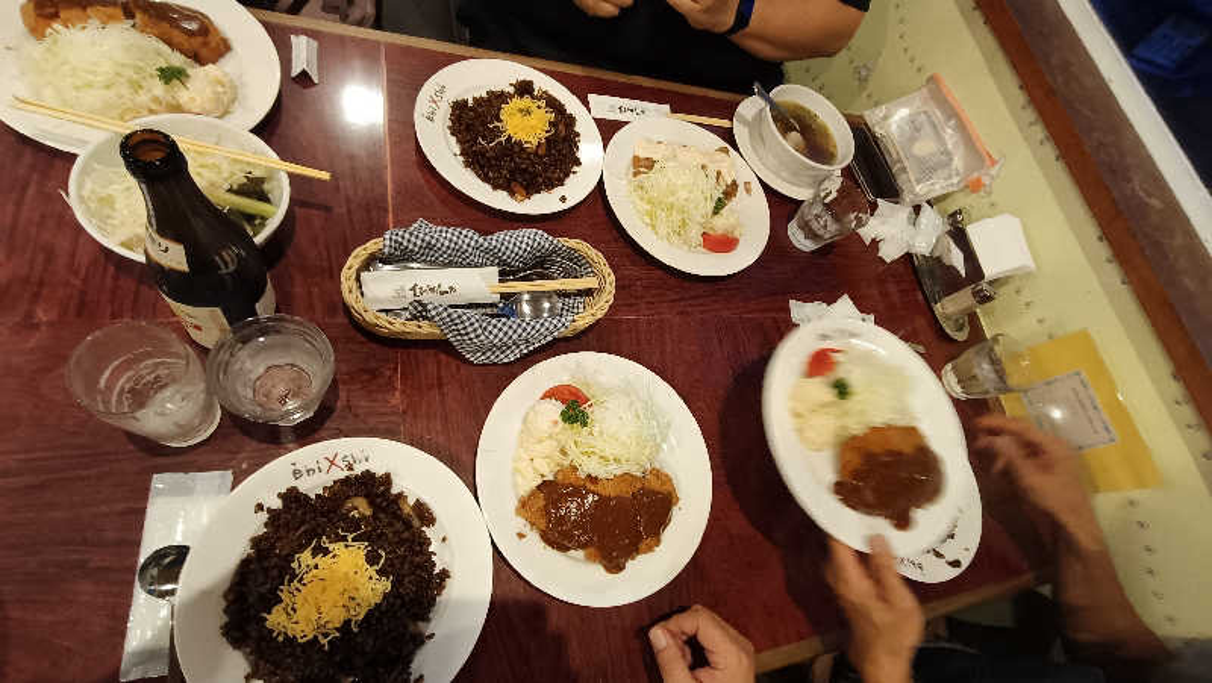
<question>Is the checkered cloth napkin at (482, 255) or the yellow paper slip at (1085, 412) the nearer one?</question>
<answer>checkered cloth napkin</answer>
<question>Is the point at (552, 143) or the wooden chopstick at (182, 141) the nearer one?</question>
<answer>wooden chopstick at (182, 141)</answer>
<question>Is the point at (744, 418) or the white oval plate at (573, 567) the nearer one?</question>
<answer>white oval plate at (573, 567)</answer>
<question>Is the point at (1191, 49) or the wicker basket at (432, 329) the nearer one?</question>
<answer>wicker basket at (432, 329)</answer>
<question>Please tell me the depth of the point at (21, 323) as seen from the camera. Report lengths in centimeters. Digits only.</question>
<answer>49.2</answer>
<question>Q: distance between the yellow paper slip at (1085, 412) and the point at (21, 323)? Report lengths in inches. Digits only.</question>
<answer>40.2</answer>
